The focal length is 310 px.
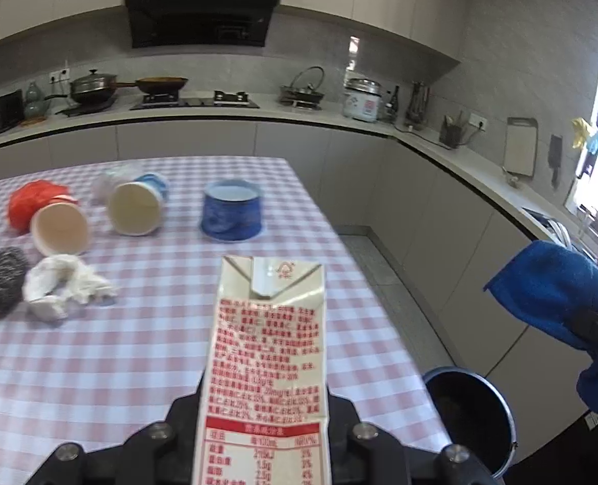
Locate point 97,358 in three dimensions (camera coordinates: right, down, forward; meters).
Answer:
(-0.160, 0.089, 0.198)

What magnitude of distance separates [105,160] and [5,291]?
5.252 feet

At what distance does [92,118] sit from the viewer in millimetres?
1349

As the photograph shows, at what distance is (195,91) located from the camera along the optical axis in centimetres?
191.3

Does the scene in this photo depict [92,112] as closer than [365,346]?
No

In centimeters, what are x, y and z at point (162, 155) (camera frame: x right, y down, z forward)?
(-74.1, -51.6, 158.3)

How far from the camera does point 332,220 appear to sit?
2158mm

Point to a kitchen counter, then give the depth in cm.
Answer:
[321,119], 173.4 cm

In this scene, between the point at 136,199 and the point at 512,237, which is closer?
the point at 136,199

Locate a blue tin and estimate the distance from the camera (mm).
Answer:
(231, 211), 352 mm

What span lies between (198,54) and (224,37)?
0.21 metres

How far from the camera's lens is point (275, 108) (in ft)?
5.71

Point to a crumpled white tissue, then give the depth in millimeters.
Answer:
[61,285], 253 millimeters

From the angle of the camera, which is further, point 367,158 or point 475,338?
point 367,158

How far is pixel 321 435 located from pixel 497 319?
1394 mm

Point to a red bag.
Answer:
[33, 200]

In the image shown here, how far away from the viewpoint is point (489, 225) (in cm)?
120.3

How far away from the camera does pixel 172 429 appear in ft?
0.23

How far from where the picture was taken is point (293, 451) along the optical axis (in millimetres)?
68

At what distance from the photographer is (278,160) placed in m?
0.66

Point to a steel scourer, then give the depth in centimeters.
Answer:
(5, 277), 20.5 centimeters

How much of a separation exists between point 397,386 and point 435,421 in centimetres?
4.7

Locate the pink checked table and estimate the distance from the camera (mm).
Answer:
[91,379], 181 mm
